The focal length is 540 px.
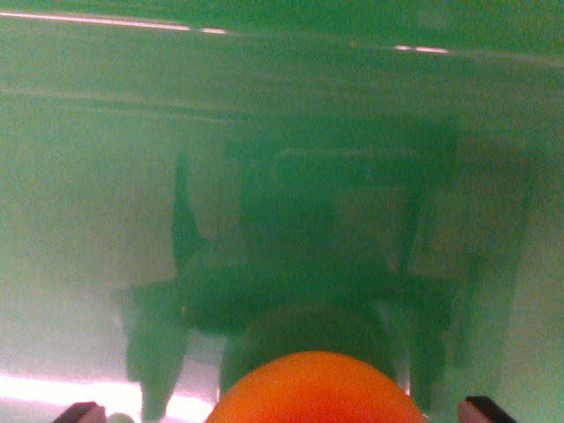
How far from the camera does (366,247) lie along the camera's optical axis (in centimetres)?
15.5

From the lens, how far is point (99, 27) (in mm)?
149

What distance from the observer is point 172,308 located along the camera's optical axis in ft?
0.514

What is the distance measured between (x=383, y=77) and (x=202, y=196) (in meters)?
0.061

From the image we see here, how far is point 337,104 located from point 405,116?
0.064 feet

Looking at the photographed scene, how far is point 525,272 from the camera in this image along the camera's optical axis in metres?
0.155

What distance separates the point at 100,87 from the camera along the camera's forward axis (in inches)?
5.93

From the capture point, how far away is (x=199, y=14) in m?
0.149

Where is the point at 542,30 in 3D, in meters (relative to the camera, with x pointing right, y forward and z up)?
(0.070, 0.148, 0.051)

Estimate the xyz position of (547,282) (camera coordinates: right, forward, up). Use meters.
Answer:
(0.075, 0.156, -0.019)

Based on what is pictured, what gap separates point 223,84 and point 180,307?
0.213ft

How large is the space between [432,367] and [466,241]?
38mm

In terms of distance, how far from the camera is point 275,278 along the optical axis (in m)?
0.155

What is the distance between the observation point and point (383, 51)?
0.490ft

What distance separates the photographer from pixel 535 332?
0.515ft

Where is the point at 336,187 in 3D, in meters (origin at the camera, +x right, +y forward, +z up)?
(0.014, 0.153, 0.009)

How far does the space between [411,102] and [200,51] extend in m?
0.060

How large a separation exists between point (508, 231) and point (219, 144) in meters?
0.085
